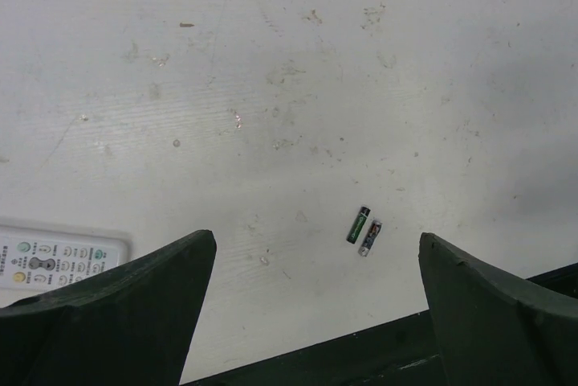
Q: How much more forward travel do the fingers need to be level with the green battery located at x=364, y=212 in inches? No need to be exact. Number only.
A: 6
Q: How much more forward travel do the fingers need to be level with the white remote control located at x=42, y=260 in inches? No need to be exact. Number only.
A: 2
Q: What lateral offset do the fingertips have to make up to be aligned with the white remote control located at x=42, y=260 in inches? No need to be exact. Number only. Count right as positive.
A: -9
